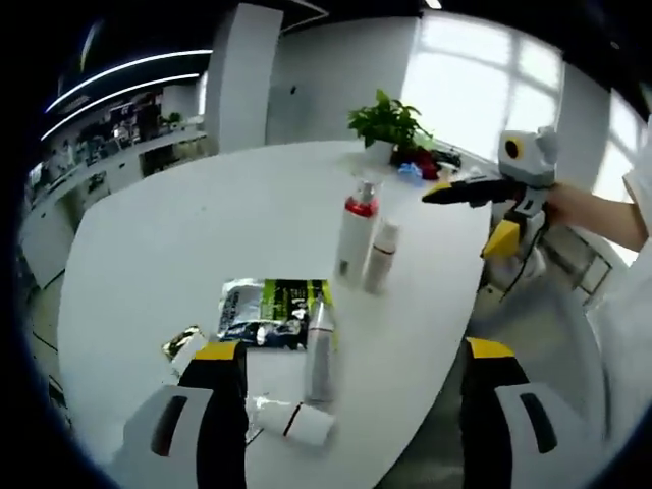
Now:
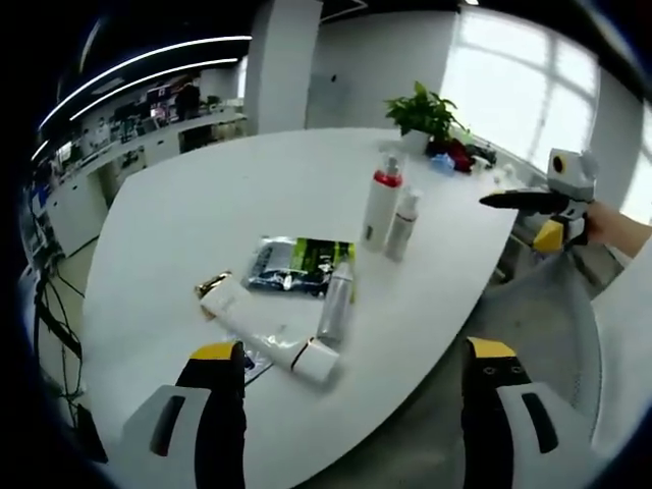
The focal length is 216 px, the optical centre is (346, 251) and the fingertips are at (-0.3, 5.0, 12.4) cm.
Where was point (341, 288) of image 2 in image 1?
[322, 341]
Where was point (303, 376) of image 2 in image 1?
[297, 441]
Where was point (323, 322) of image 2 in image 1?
[308, 384]
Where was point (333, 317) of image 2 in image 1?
[318, 377]
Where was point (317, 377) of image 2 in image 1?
[313, 442]
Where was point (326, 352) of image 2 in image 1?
[318, 418]
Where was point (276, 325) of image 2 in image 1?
[259, 392]
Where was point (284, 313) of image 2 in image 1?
[264, 373]
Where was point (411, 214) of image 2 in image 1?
[390, 246]
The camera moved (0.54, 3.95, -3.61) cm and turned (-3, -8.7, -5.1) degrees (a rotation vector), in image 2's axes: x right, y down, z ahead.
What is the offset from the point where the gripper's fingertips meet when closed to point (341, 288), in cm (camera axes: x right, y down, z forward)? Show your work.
Same point in image 1: (322, 341)
Lens distortion: too large to triangulate
Depth by eye: about 25.8 cm
Right of the camera = (x - centre x) * depth / focal length = (341 - 346) * 25.8 / 216 = -0.6 cm
Down from the camera = (y - centre y) * depth / focal length = (288 - 251) * 25.8 / 216 = 4.4 cm
From the fingertips = (right, down, depth) - fingertips = (-0.6, 4.4, 25.8) - (-0.3, 5.0, 12.4) = (-0.3, -0.6, 13.4) cm
Between the fingers? no
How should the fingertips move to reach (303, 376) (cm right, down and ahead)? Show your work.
Same point in image 1: (297, 441)
Lens distortion: too large to triangulate
Depth by eye: about 18.6 cm
Right of the camera: about -4.3 cm
Down from the camera: about 12.5 cm
From the fingertips = (right, down, depth) - fingertips = (-4.3, 12.5, 18.6) - (-0.3, 5.0, 12.4) = (-4.0, 7.5, 6.2) cm
Between the fingers? no
